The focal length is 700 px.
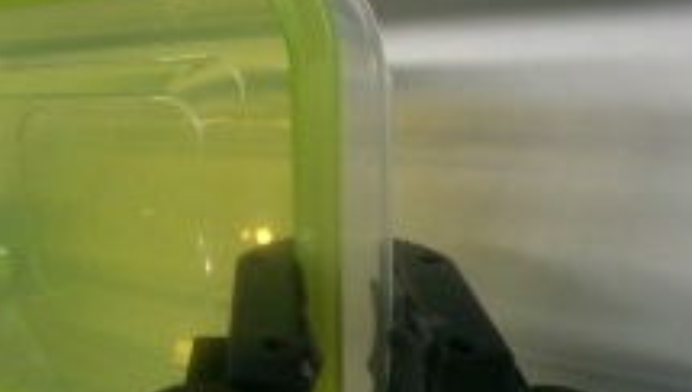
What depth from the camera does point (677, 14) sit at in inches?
6.39

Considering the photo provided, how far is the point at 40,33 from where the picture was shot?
14.8 cm

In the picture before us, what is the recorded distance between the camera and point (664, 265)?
13.9 centimetres

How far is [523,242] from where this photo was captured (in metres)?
0.153

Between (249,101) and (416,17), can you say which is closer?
(249,101)

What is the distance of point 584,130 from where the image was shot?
15.9cm

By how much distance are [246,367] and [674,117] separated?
116 millimetres

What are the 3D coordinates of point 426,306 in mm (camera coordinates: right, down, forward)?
(9, 13, 83)

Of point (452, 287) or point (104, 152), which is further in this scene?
point (104, 152)

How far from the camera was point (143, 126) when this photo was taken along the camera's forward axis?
0.462 ft

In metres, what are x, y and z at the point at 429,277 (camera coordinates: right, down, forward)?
(0.010, 0.011, 0.091)

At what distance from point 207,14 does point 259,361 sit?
0.077m

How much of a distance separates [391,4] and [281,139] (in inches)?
3.47

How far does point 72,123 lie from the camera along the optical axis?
0.151m

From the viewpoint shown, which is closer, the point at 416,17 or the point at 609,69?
the point at 609,69

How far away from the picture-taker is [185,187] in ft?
0.452

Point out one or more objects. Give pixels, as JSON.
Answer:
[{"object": "container", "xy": [72, 187]}]

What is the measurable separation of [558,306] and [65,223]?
0.359 feet
